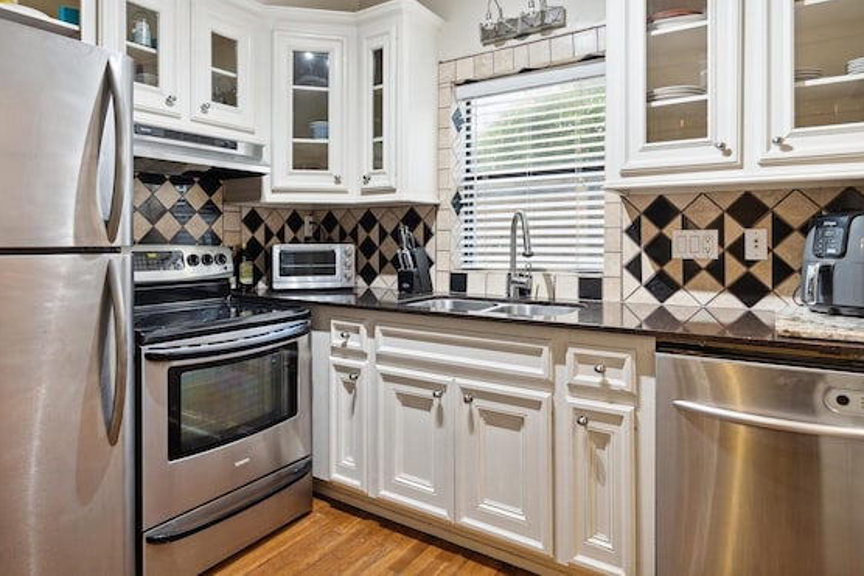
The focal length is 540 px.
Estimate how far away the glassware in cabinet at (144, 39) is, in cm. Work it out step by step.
Edges: (142, 5), (143, 84)
Actual size ≈ 30.6 cm
Size in the image = √((143 - 142)² + (84 - 5)²) = 79 px
Depth = focal length · actual size / size in the image = 540 · 30.6 / 79 = 209.2 cm
